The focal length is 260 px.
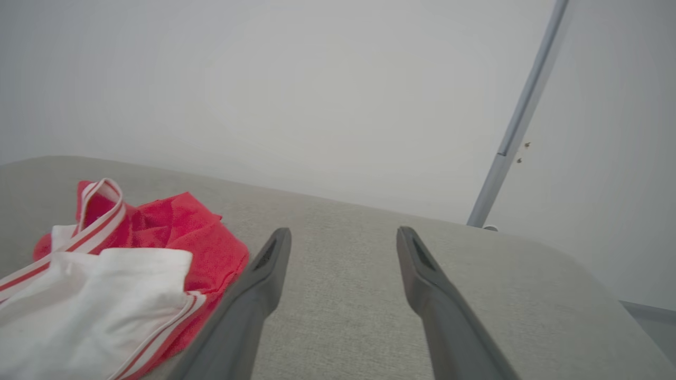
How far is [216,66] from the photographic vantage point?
53.9 centimetres

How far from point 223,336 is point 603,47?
75.2 centimetres

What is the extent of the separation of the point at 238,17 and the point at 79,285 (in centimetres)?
51.7

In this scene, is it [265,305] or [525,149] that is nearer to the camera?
[265,305]

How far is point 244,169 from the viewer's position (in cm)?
64.3

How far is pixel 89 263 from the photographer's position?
0.170m

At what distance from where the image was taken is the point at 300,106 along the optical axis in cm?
55.8

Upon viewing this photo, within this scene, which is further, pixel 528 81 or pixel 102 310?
pixel 528 81

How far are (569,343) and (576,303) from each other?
88 mm

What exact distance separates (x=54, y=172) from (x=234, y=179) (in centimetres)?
33.0

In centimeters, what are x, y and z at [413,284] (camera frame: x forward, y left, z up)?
(8.1, -2.4, -3.0)

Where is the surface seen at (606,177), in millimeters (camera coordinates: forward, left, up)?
(584, -634, 28)

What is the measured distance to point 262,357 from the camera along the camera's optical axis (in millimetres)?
207

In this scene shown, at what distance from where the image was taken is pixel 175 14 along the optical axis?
1.650ft

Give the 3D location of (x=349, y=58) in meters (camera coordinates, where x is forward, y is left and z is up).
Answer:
(0.506, -0.026, 0.256)

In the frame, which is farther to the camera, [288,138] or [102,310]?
[288,138]

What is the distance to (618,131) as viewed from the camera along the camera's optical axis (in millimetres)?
537

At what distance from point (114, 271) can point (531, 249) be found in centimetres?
53.4

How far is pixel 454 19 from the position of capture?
1.503 feet

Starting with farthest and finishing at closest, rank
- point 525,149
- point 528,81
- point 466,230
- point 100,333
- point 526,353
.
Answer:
point 525,149 → point 528,81 → point 466,230 → point 526,353 → point 100,333

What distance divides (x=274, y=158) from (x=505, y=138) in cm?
52.8

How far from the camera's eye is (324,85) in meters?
0.534

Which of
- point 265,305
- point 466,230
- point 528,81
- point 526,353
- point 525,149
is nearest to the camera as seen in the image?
point 265,305
